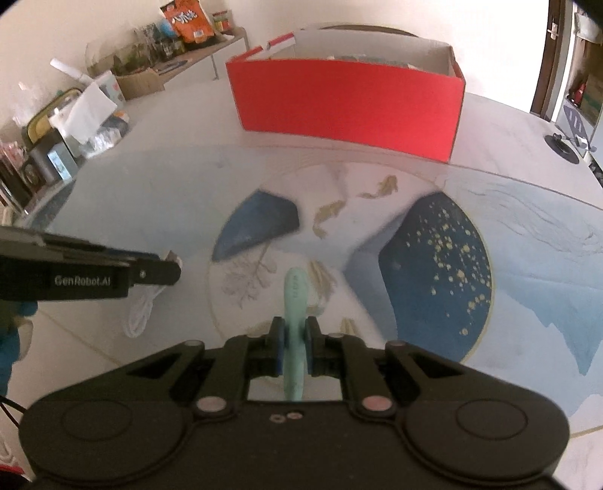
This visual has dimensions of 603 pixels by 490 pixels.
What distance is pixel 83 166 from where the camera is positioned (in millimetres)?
420

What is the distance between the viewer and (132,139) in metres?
0.432

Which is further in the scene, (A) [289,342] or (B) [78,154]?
(B) [78,154]

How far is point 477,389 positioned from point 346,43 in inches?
19.89

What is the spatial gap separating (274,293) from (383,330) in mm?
85

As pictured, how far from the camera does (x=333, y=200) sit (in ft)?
0.863

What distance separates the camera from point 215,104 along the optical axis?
452 millimetres

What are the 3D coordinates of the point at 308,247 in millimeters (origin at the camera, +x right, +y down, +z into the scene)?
(10, -8, 234)

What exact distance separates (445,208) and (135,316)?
0.996 ft

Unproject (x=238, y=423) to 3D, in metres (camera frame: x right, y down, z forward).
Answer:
(-0.012, 0.034, 0.050)

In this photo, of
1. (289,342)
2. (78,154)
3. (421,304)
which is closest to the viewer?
(289,342)

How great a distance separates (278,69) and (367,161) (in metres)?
0.147

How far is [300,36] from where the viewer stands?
383 millimetres

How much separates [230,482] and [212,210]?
26.7cm

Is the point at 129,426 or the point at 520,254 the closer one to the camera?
the point at 129,426

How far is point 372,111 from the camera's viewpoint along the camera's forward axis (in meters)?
0.270

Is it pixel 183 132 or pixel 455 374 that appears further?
pixel 183 132

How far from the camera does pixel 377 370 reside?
70 millimetres

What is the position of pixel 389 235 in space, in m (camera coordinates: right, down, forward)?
(0.080, -0.019, 0.231)

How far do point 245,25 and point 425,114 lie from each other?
1.122 meters

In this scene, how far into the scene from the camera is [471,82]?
2.720 feet

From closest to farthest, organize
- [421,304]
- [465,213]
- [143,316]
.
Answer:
[421,304]
[143,316]
[465,213]

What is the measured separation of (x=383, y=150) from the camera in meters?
0.304
